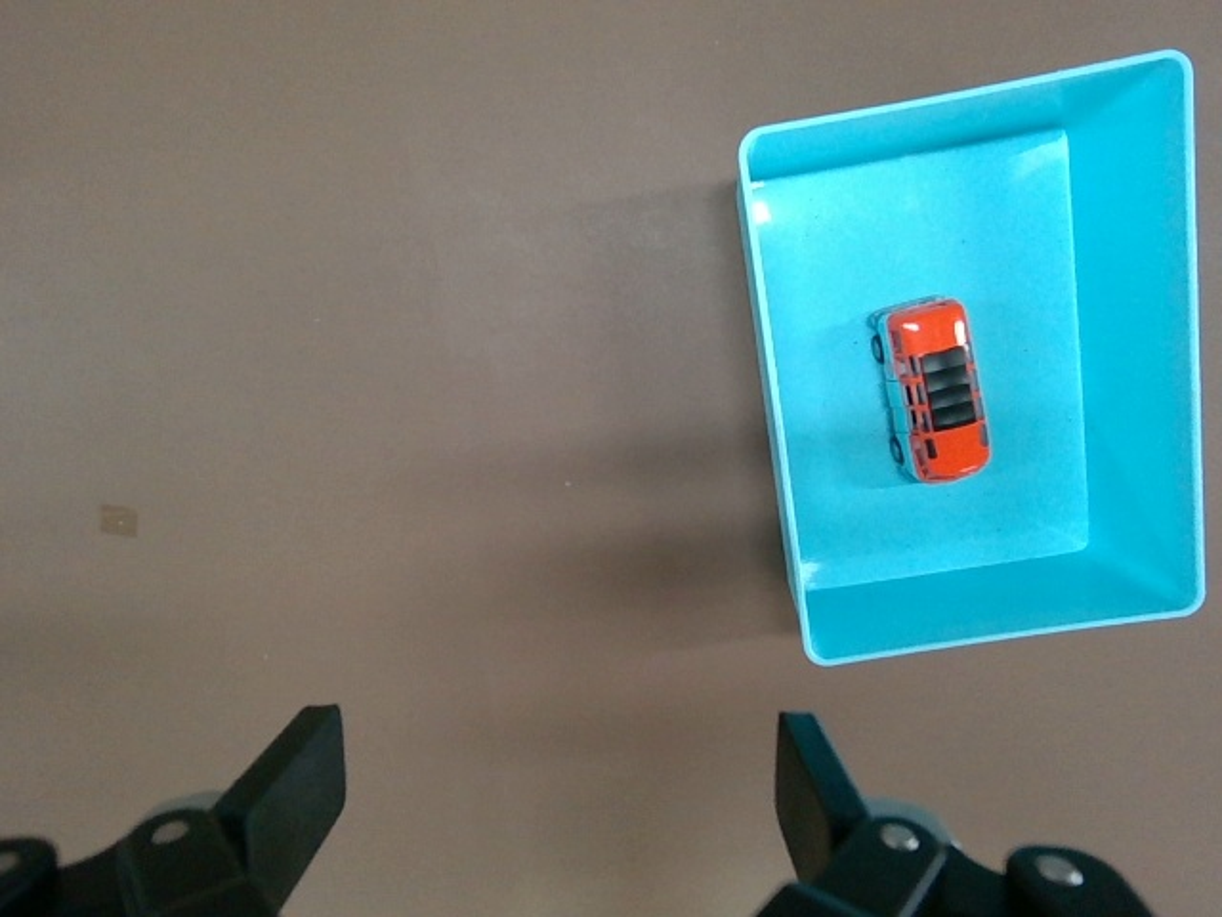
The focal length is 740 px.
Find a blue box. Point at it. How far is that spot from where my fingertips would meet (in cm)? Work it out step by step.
Where the fingertips would meet: pixel (567, 730), depth ≈ 16.4 cm
Blue box: pixel (1033, 199), depth ≈ 49.6 cm
Forward = object depth - fingertip depth = 49.6 - 16.4 = 33.2 cm
Right of the fingertips ≈ 29.4 cm
Down from the fingertips ≈ -23.7 cm
Total distance = sqrt(forward^2 + right^2 + down^2) = sqrt(33.2^2 + 29.4^2 + (-23.7)^2) = 50.3 cm
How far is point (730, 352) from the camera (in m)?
0.524
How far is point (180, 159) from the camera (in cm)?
51.6
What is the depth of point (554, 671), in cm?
57.3
